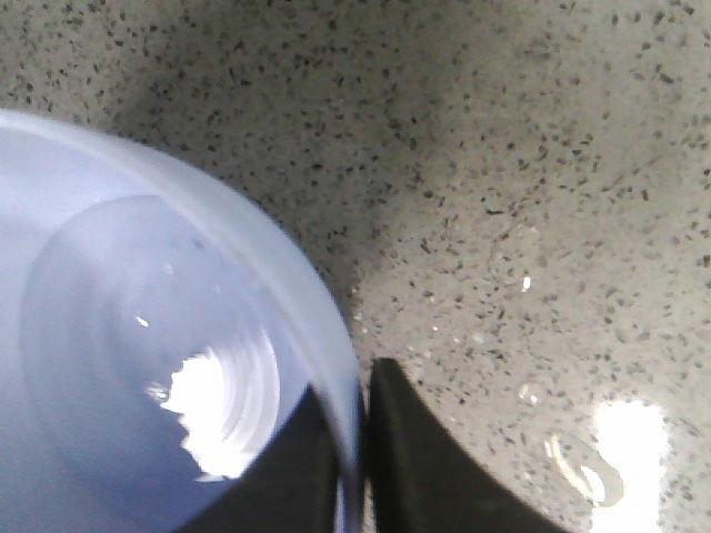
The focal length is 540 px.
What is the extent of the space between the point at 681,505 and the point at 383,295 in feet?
0.337

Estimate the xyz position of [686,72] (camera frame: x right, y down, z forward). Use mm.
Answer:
(81, -45, 136)

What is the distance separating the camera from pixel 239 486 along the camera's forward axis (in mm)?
71

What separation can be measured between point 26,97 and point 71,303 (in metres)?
0.075

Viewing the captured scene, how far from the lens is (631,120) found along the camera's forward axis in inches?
5.53

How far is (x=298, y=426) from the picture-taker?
0.285 feet

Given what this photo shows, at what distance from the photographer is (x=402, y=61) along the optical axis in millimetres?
150

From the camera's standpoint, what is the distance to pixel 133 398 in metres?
0.158

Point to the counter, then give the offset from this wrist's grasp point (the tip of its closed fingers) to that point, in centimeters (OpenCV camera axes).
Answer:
(582, 465), offset (6.4, 2.9, 4.2)

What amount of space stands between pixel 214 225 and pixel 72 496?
93mm

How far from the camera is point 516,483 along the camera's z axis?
165mm

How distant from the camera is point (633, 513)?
0.519ft

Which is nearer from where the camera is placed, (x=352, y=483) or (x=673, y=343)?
(x=352, y=483)

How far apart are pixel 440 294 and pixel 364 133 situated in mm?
52

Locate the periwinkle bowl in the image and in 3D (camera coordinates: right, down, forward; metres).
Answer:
(134,366), at (-0.065, 0.032, 0.158)

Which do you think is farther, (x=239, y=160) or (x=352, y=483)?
(x=239, y=160)

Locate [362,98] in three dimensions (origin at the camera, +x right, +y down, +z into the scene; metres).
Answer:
(0.001, -0.044, 0.154)

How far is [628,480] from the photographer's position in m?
0.157

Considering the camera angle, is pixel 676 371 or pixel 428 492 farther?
pixel 676 371
